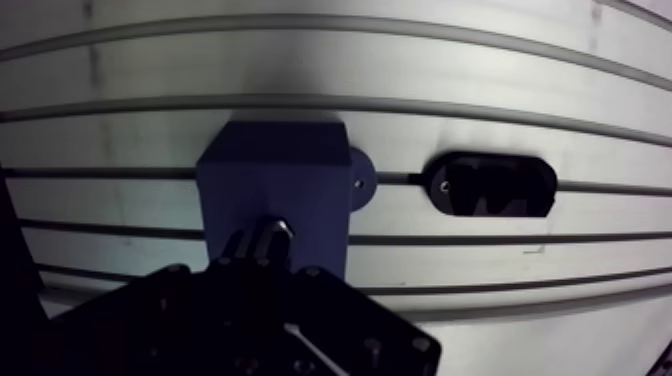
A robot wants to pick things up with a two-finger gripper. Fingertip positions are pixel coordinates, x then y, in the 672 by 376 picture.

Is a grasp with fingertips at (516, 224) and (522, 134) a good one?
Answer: Yes

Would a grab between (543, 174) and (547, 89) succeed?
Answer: No

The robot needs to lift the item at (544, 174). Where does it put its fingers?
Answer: [[513, 138], [518, 220]]

